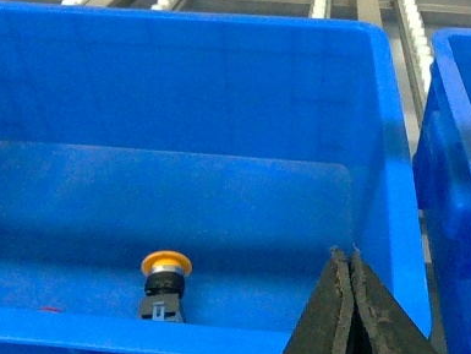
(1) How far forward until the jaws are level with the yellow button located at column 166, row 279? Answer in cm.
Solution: ~20.2 cm
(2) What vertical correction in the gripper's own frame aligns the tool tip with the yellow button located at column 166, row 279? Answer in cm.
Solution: down 19.9 cm
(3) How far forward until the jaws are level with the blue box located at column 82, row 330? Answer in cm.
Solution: ~5.5 cm
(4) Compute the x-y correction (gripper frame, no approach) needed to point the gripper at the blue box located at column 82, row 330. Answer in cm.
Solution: left 9.6 cm and down 8.4 cm
